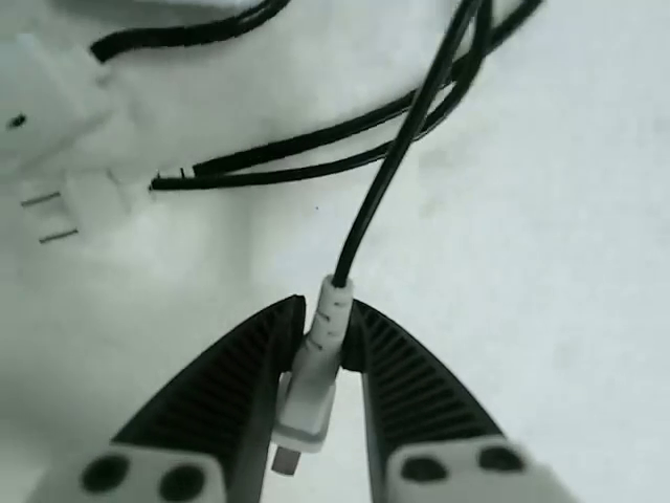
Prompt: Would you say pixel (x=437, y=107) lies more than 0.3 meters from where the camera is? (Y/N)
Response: N

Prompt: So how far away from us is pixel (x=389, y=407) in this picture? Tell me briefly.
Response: About 0.092 meters.

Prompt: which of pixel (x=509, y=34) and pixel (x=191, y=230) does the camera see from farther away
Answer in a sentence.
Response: That's pixel (x=191, y=230).

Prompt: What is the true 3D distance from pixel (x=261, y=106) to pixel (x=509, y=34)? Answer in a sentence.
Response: It comes to 0.072 meters.

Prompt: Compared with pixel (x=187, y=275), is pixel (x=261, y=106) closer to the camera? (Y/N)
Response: Y

